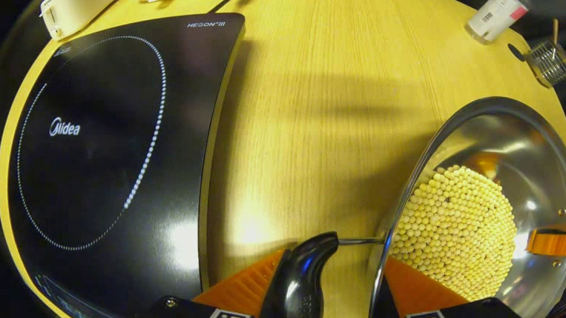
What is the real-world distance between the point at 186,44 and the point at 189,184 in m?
0.120

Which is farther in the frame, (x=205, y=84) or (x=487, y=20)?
(x=487, y=20)

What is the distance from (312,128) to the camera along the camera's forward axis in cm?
18.8

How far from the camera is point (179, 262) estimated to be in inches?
4.52

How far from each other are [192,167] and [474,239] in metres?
0.225

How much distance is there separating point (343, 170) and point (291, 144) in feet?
0.154

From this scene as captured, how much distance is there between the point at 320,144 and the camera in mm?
184

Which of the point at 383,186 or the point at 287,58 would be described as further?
the point at 287,58

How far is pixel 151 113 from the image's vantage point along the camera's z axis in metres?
0.137

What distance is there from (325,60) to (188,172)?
170mm

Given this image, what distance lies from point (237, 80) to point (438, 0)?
404mm

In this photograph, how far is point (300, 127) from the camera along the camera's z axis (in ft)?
0.616

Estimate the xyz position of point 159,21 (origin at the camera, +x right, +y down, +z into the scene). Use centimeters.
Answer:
(-12.4, -13.9, 16.2)

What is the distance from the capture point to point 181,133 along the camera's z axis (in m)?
0.135

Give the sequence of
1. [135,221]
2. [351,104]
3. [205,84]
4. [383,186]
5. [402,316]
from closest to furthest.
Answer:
[402,316]
[135,221]
[205,84]
[383,186]
[351,104]

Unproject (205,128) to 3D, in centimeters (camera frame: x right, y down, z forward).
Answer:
(-4.7, -2.0, 13.6)

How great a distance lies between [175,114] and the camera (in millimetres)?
138

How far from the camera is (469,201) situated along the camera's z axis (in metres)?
0.155

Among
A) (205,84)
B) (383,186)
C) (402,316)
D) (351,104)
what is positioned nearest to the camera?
(402,316)

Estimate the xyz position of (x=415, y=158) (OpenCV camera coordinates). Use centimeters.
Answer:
(11.3, -0.1, 18.1)

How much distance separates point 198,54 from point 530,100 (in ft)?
1.462

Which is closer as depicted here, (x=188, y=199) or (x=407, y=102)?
(x=188, y=199)

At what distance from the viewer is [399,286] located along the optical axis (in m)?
0.084
